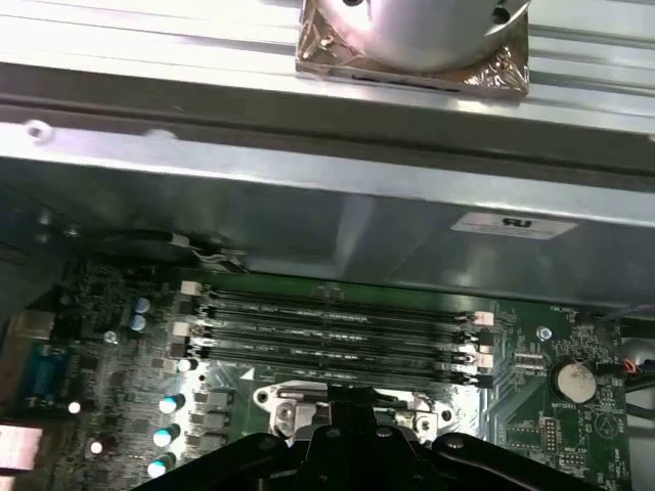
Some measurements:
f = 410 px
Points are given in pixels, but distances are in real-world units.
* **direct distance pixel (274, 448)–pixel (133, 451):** 13.7 cm
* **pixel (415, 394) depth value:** 20.9 cm
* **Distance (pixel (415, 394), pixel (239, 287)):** 10.8 cm
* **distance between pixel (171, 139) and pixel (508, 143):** 6.4 cm
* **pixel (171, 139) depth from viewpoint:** 7.6 cm
